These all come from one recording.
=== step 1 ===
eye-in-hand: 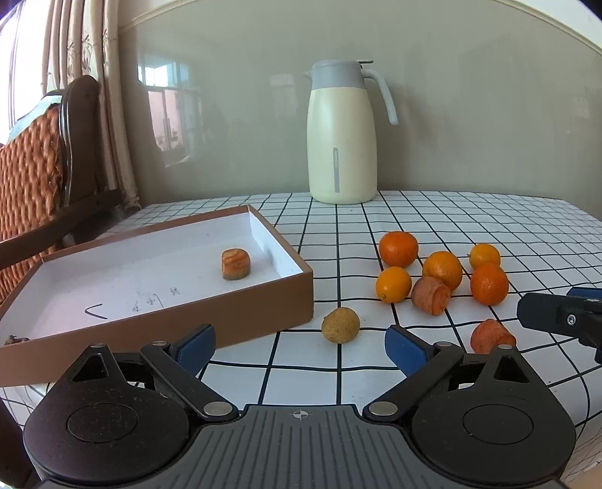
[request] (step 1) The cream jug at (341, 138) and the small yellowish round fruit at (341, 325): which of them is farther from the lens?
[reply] Checking the cream jug at (341, 138) against the small yellowish round fruit at (341, 325), the farther from the camera turns out to be the cream jug.
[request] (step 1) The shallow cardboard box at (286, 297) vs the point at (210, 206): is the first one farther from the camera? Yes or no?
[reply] no
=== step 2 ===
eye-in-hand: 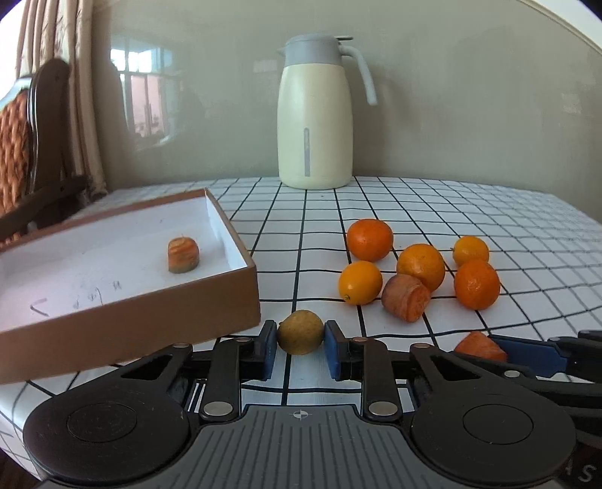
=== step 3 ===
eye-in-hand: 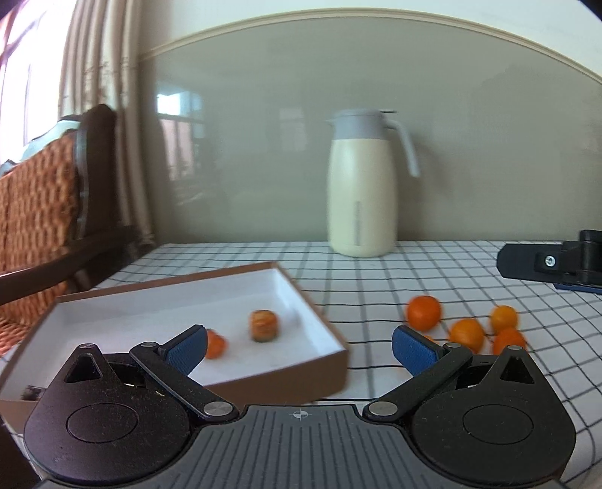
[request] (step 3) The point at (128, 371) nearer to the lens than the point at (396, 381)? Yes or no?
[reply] yes
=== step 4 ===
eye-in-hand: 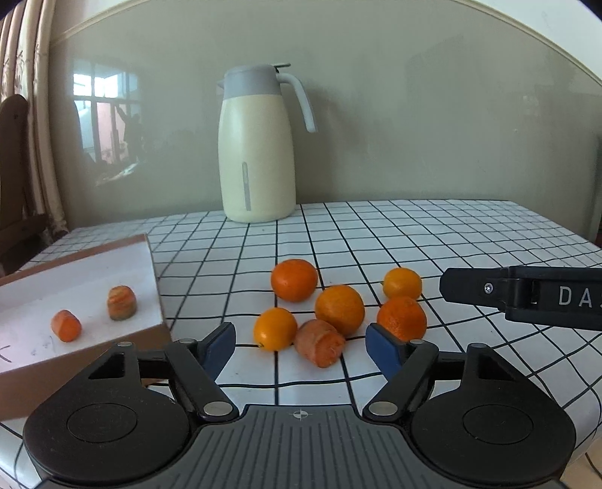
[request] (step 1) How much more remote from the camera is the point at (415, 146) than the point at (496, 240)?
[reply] From the viewpoint, the point at (415, 146) is farther than the point at (496, 240) by approximately 0.22 m.
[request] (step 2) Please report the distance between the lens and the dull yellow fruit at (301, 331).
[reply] Relative to the camera, the dull yellow fruit at (301, 331) sits at a depth of 0.14 m.
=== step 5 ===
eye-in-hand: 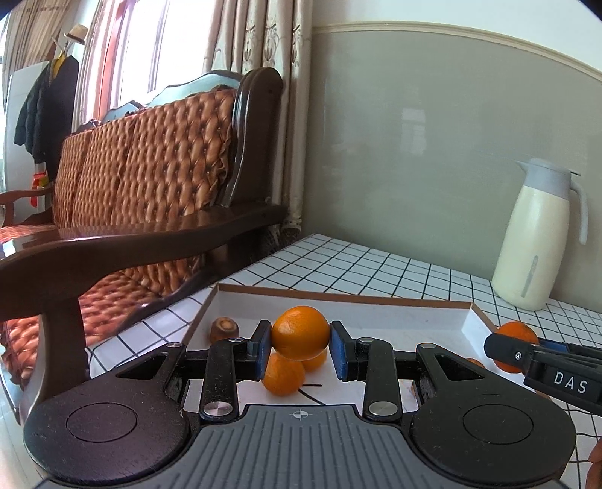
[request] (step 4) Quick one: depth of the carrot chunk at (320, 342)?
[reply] The depth at the carrot chunk at (320, 342) is 0.17 m.
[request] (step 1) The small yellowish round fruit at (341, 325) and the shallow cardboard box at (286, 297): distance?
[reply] As the crow flies, the small yellowish round fruit at (341, 325) to the shallow cardboard box at (286, 297) is 0.04 m.
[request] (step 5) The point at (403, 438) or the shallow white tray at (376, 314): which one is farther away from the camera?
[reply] Of the point at (403, 438) and the shallow white tray at (376, 314), the more distant from the viewpoint is the shallow white tray at (376, 314).
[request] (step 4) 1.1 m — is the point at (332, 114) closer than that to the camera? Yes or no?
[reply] yes
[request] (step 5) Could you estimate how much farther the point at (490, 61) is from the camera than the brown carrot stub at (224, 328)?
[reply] Subtracting the depth of the brown carrot stub at (224, 328) from that of the point at (490, 61) gives 0.12 m.
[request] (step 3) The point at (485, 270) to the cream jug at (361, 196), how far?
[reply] The cream jug at (361, 196) lies at a distance from the point at (485, 270) of about 0.26 m.
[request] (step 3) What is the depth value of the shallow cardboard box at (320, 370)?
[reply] The z-distance from the camera to the shallow cardboard box at (320, 370) is 0.19 m.
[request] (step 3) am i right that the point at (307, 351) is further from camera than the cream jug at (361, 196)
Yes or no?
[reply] no
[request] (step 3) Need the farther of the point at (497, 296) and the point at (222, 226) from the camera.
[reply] Of the point at (497, 296) and the point at (222, 226), the one sitting further away is the point at (222, 226).
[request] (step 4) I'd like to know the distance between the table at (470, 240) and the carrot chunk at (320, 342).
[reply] Between the table at (470, 240) and the carrot chunk at (320, 342), the distance is 0.32 m.
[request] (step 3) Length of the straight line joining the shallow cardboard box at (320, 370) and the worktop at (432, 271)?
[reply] Going straight from the shallow cardboard box at (320, 370) to the worktop at (432, 271) covers 0.32 m.
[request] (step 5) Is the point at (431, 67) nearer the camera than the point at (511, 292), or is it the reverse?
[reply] Depth-wise, of the point at (431, 67) and the point at (511, 292), the nearer is the point at (511, 292).
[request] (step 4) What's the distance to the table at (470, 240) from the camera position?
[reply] The depth at the table at (470, 240) is 0.37 m.
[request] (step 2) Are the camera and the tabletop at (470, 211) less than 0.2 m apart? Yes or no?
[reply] no
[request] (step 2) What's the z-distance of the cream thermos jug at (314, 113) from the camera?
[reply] The cream thermos jug at (314, 113) is at a depth of 0.39 m.
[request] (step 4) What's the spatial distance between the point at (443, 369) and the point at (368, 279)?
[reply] Straight-line distance, the point at (443, 369) to the point at (368, 279): 0.21 m.
